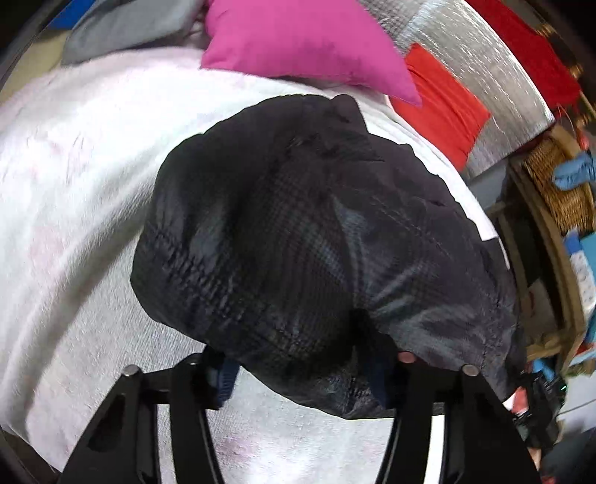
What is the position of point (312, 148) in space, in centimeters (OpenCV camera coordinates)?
(1.1, -7.7, 15.1)

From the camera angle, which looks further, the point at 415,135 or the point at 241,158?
the point at 415,135

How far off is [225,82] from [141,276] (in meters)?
0.291

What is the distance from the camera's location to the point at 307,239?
11.9cm

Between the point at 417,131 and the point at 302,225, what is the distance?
28.97 inches

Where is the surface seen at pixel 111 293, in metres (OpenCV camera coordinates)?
(-0.117, 0.024, 0.107)

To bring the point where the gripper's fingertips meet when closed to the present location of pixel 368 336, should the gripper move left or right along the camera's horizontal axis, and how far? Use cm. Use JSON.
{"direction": "right", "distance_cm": 3.2}

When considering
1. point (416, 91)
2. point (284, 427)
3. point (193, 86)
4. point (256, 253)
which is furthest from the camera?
point (416, 91)

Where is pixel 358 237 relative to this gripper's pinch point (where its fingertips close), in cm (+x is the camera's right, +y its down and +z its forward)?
(3.6, -4.5, 0.1)

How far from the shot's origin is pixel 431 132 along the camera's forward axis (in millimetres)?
605

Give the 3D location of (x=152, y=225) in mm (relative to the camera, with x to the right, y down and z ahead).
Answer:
(-65, -13, 86)

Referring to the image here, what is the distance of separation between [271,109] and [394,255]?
0.445ft

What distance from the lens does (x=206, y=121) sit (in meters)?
0.188

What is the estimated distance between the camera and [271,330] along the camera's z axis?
91 millimetres

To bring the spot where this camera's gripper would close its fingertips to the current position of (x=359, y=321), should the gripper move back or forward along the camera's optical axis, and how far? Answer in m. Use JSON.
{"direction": "back", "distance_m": 0.024}

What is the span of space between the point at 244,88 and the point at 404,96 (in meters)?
0.279

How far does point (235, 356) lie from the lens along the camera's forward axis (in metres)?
0.088

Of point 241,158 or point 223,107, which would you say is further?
point 223,107

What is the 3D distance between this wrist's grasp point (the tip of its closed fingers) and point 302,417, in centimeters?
8.4

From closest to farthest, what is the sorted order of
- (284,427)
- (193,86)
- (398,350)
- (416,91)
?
(398,350), (284,427), (193,86), (416,91)

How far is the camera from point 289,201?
0.403 ft

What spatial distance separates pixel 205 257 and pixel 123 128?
19.1cm

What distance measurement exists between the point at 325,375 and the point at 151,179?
172 millimetres

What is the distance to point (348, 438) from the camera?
5.72 inches

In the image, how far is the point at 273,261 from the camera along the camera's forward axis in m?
0.105

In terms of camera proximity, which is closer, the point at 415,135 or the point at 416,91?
the point at 416,91

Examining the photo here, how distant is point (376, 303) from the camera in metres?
0.124
